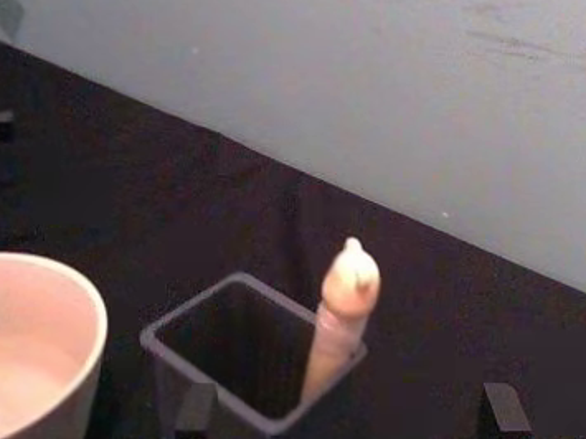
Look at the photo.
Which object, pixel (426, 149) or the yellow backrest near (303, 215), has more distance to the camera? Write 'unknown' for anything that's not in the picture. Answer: unknown
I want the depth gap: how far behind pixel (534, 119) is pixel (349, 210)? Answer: 9.2 cm
